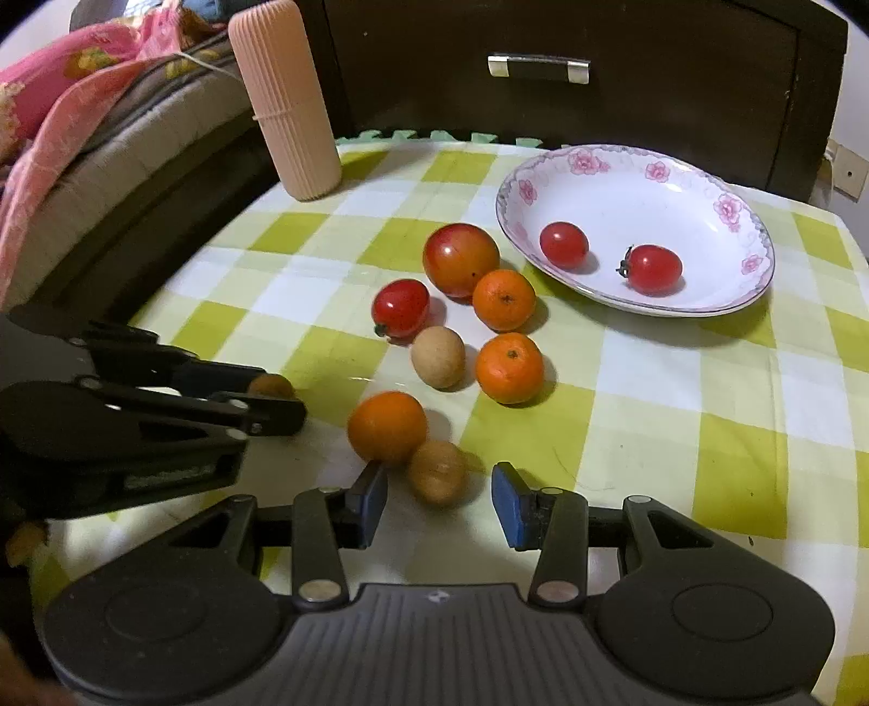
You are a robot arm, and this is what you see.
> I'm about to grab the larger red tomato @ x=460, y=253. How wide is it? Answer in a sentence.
To fit around the larger red tomato @ x=460, y=253, the fingers should spread 1.6 inches.
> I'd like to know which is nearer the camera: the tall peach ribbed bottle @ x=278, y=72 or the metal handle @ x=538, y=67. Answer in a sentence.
Measured from the camera, the closer of the tall peach ribbed bottle @ x=278, y=72 and the metal handle @ x=538, y=67 is the tall peach ribbed bottle.
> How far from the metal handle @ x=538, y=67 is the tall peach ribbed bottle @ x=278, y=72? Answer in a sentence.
The distance separating the tall peach ribbed bottle @ x=278, y=72 and the metal handle @ x=538, y=67 is roughly 8.4 inches.
